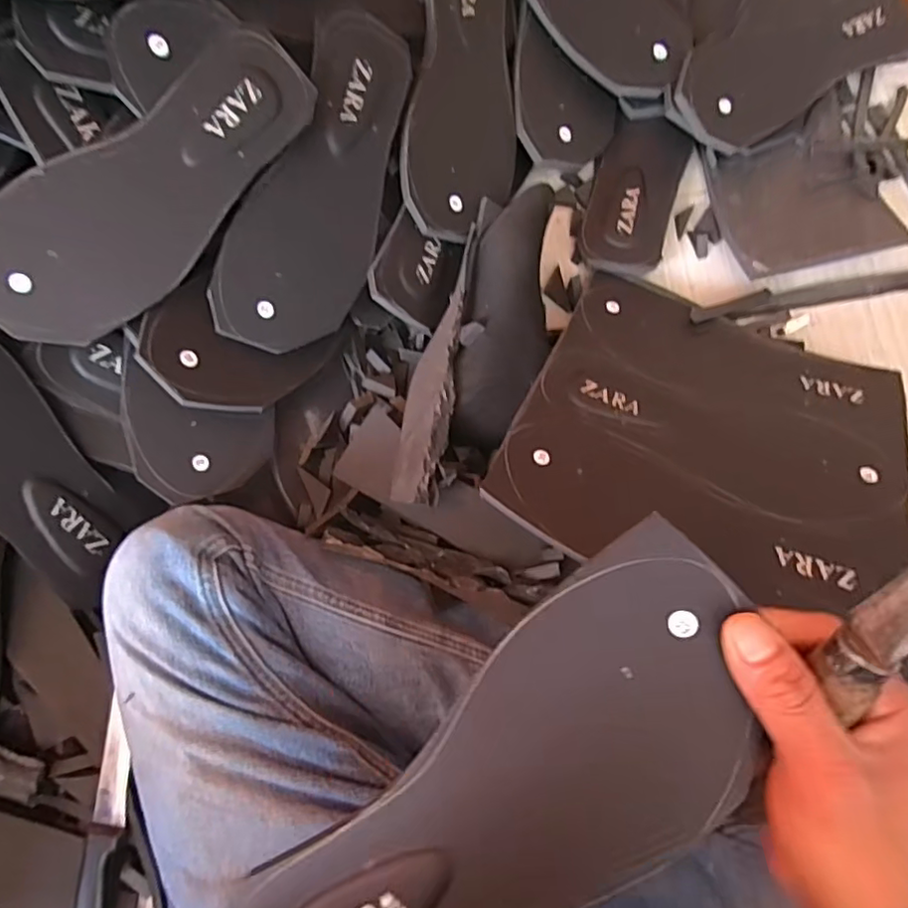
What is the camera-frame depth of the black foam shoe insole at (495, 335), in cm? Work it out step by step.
Opposite edges: (529, 187), (488, 454)
Real size parallel to the image plane ≈ 21.6 cm
Size in the image = √((529 - 488)² + (454 - 187)²) = 270 px
Focal length ≈ 590 px
Depth = focal length × real size / size in the image = 590 × 21.6 / 270 = 47.2 cm
